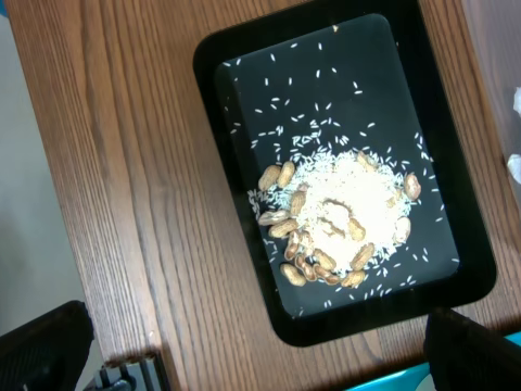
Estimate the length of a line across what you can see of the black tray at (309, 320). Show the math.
Real span ≈ 19.2 cm
Opposite edges: (233, 199), (455, 132)
Span in the image = √((455 - 233)² + (199 - 132)²) = 232 px
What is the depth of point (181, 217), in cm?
33.5
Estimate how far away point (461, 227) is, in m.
0.306
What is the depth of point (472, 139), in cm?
31.5
